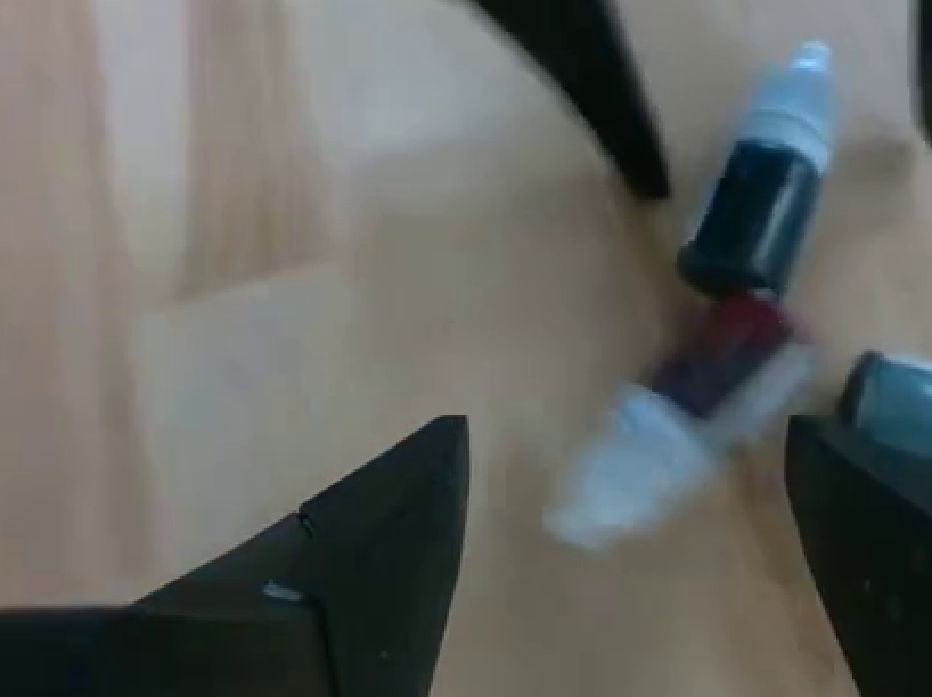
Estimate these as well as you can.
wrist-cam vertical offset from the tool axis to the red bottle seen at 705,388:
0.8 cm up
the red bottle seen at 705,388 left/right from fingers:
0.9 cm right
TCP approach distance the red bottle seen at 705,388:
0.7 cm
